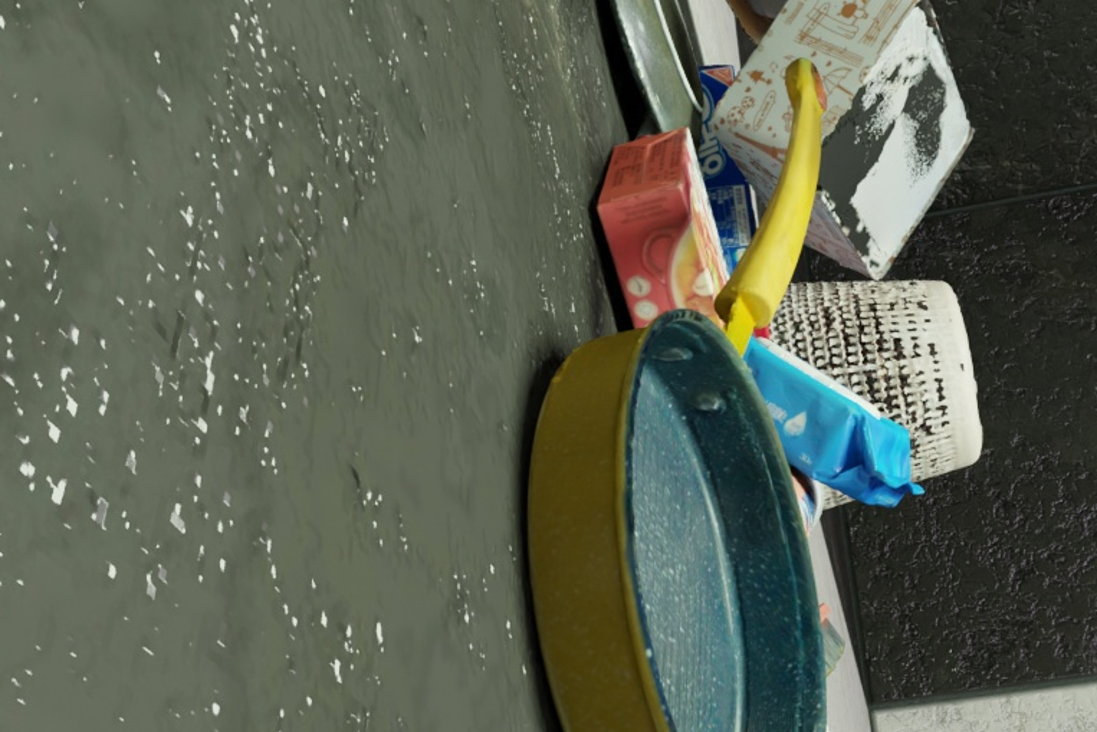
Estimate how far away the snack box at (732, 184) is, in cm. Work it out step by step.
Edge pixels: (701, 66), (739, 259)
Physical size ~ 13.3 cm
Size in the image = sqrt((739 - 701)**2 + (259 - 66)**2) = 197 px
Focal length ~ 1320 px
Depth = focal length * physical size / size in the image = 1320 * 13.3 / 197 = 89.1 cm
